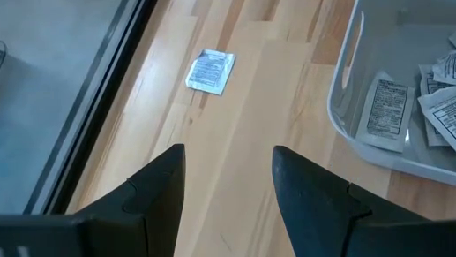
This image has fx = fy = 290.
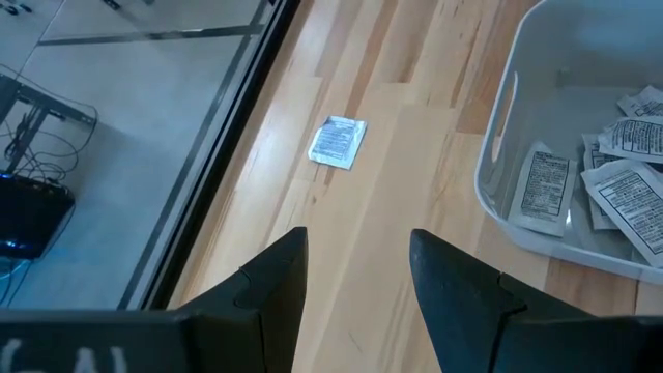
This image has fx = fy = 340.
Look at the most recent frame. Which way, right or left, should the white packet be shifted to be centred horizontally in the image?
left

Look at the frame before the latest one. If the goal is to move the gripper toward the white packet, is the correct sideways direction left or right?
right

